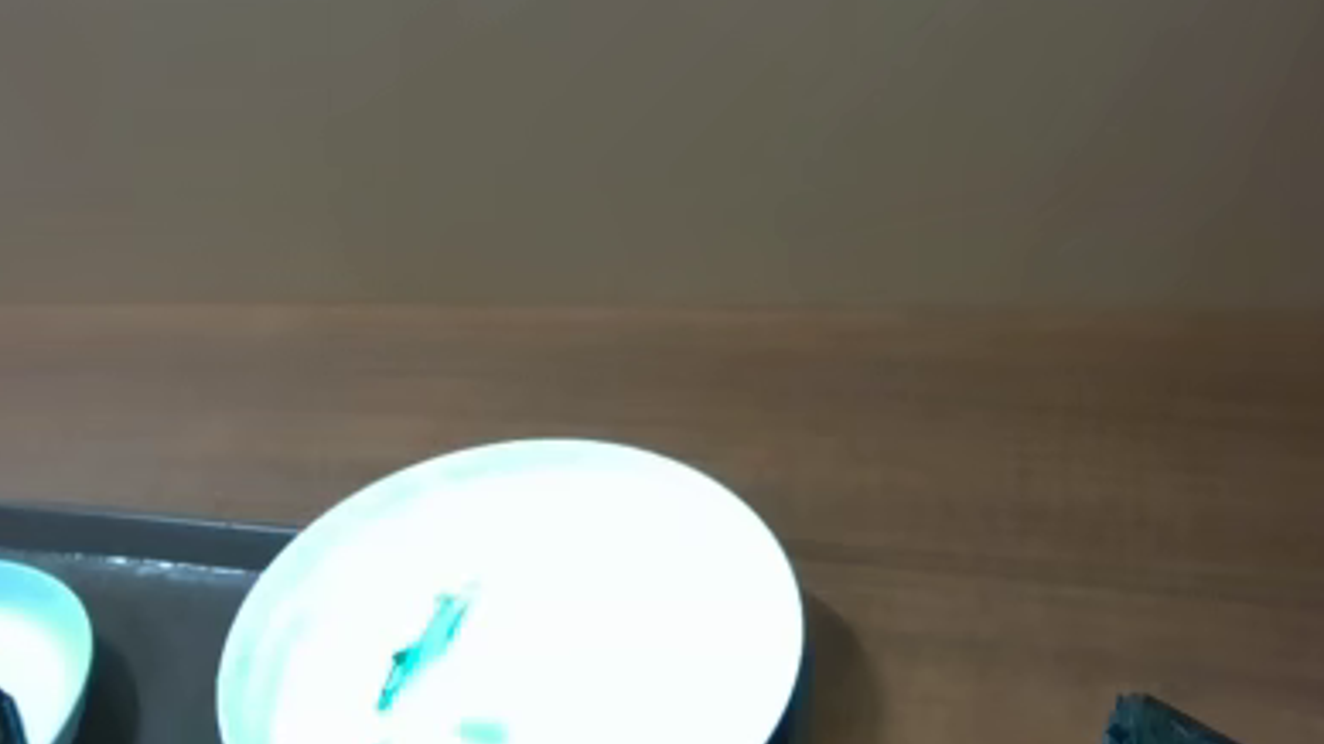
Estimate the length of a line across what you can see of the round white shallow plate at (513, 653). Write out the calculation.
True size ≈ 17.9 cm
Opposite edges: (223, 668), (796, 668)
Apparent size = 796 - 223 = 573 px
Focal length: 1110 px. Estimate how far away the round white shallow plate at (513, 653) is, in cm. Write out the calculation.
Distance from the camera = focal length · true size / apparent size = 1110 · 17.9 / 573 = 34.7 cm
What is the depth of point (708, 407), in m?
0.531
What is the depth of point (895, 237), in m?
0.591
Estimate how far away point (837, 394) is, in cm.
52.8
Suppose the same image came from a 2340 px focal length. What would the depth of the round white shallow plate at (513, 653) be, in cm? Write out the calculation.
Distance from the camera = focal length · true size / apparent size = 2340 · 17.9 / 573 = 73.1 cm
